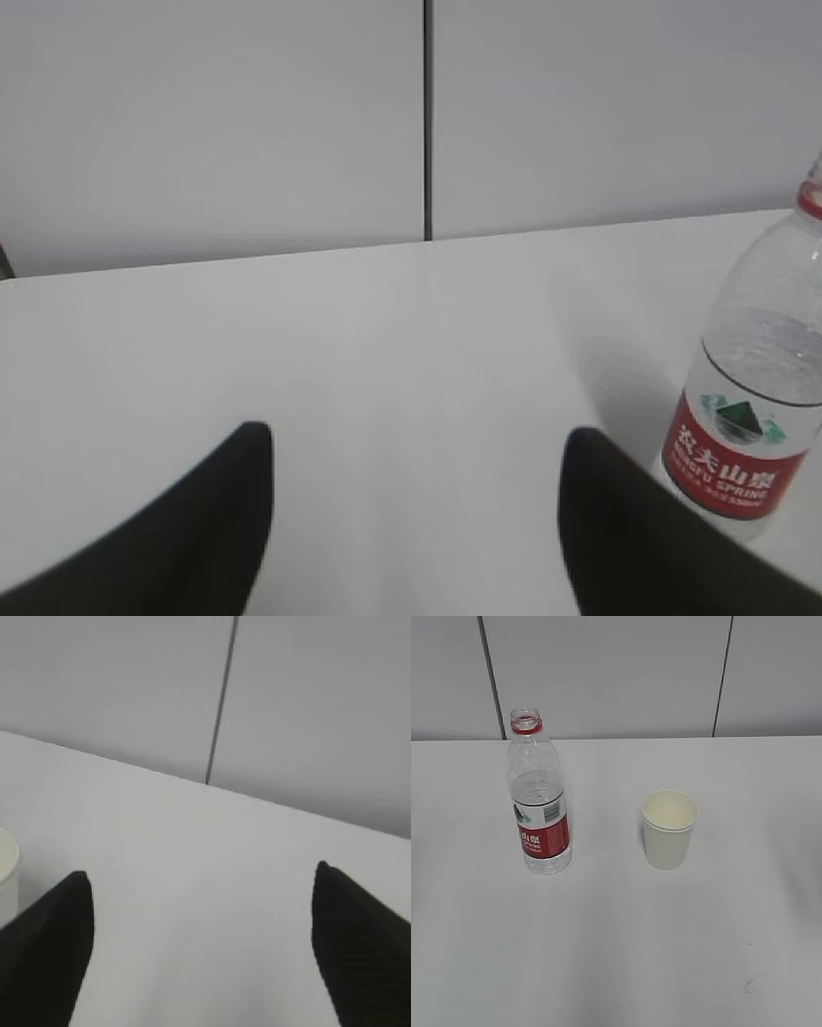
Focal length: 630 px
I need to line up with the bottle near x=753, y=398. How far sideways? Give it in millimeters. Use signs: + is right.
146
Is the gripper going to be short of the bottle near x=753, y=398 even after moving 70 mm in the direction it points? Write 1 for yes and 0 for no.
1
